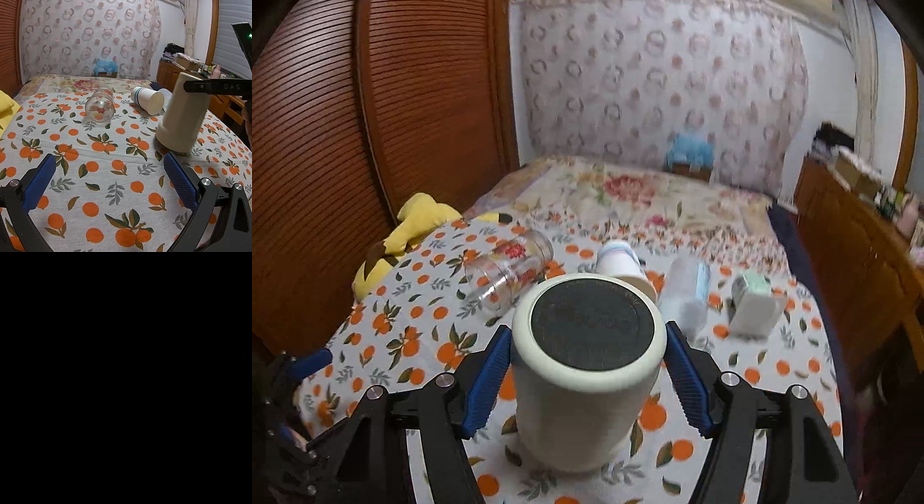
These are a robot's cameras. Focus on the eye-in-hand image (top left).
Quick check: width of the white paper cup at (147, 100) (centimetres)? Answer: Side to side, the width of the white paper cup at (147, 100) is about 6.0 centimetres.
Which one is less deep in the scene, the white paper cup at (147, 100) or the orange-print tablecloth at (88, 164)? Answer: In this photo, of the white paper cup at (147, 100) and the orange-print tablecloth at (88, 164), the one closer to the camera is the orange-print tablecloth.
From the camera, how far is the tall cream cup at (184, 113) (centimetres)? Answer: The range from the camera to the tall cream cup at (184, 113) is 20.1 centimetres.
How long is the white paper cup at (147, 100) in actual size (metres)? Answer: The longest measurement of the white paper cup at (147, 100) is around 0.102 metres.
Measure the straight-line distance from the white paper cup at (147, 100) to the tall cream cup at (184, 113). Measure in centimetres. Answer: Between the white paper cup at (147, 100) and the tall cream cup at (184, 113), the distance is 14.5 centimetres.
